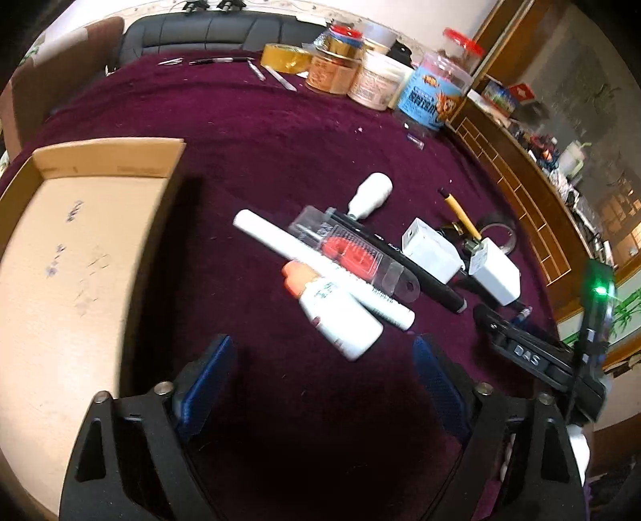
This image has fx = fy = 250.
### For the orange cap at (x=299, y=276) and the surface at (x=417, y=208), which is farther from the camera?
the surface at (x=417, y=208)

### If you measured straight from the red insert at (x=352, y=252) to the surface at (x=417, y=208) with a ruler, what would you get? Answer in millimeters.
133 millimeters

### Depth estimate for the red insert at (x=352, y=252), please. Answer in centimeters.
17.3 centimeters

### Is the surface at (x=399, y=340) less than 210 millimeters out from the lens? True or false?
true

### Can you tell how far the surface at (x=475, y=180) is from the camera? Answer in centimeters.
37.1 centimeters

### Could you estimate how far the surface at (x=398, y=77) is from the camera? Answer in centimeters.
32.4 centimeters

